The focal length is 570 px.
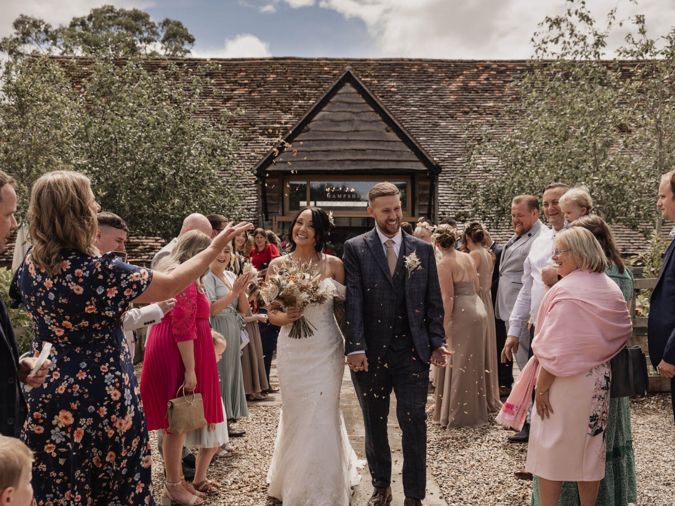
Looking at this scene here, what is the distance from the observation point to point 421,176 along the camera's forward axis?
1657 centimetres

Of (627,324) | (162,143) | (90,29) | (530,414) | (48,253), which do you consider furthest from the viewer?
(90,29)

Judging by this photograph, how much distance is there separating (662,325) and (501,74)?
20.4 meters

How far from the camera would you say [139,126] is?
1291cm

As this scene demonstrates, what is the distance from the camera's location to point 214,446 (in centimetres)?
485

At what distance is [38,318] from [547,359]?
3.07 m

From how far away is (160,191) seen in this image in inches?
506

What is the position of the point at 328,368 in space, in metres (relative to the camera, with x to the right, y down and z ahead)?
(-0.07, 0.89, 4.45)

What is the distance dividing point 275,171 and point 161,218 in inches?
167

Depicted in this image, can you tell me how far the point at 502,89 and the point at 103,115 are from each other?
14979mm

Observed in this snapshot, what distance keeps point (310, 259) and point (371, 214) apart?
0.62 metres

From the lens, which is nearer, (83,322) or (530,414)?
(83,322)

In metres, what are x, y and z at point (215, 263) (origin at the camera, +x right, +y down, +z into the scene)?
(-1.13, 0.09, 5.34)

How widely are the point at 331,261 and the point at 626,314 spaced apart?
220 centimetres

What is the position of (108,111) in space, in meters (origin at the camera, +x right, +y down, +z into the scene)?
(-5.15, -3.18, 12.95)

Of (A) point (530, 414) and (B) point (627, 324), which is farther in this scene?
(A) point (530, 414)

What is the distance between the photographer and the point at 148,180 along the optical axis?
12.7 meters

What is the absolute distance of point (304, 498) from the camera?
4.21 m

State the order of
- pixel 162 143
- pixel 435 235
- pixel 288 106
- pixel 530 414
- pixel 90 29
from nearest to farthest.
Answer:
pixel 530 414
pixel 435 235
pixel 162 143
pixel 288 106
pixel 90 29

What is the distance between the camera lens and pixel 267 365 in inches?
353

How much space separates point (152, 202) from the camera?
12896mm

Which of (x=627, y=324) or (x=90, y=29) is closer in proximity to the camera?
(x=627, y=324)

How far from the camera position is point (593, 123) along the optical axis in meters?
12.1
